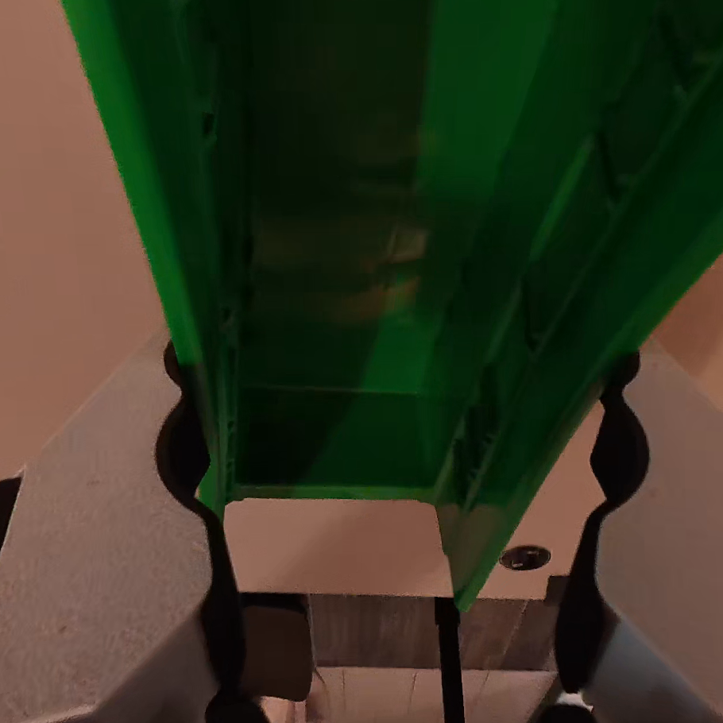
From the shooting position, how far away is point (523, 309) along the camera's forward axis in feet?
0.537

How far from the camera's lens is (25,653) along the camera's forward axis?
67 mm

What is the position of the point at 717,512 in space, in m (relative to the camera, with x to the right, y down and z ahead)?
(0.046, 0.019, 0.079)

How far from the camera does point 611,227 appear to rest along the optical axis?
121 millimetres

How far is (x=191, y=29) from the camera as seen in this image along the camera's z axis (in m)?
0.103

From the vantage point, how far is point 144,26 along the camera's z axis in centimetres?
8.7

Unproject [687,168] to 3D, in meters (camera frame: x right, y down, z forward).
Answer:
(0.053, -0.031, 0.099)

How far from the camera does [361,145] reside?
0.605 feet

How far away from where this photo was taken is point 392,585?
1.516 ft

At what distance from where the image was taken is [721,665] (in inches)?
2.43

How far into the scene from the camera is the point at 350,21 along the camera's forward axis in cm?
16.0
